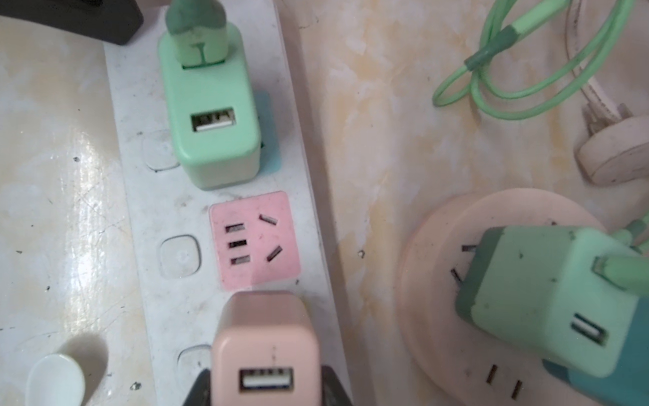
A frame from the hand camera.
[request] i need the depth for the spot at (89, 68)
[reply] roughly 15.2 centimetres
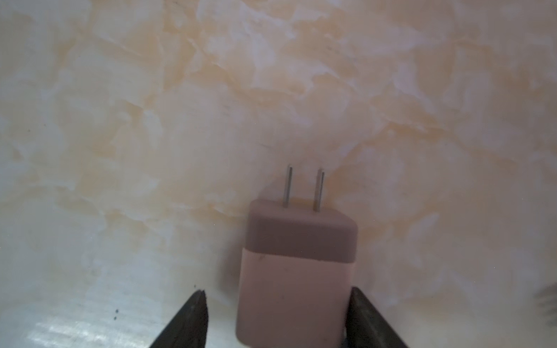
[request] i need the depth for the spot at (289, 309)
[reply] roughly 8.4 centimetres
